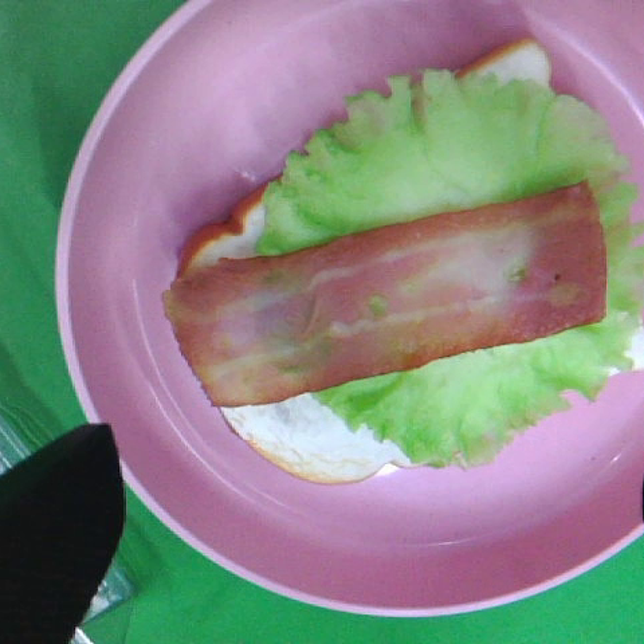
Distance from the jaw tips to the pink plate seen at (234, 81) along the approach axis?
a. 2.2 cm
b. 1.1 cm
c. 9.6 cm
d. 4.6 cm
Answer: c.
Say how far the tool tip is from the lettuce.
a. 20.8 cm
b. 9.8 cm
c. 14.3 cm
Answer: b.
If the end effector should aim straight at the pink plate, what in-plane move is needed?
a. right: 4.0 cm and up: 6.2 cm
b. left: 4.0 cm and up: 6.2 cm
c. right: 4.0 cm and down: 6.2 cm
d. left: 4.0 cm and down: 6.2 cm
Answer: b.
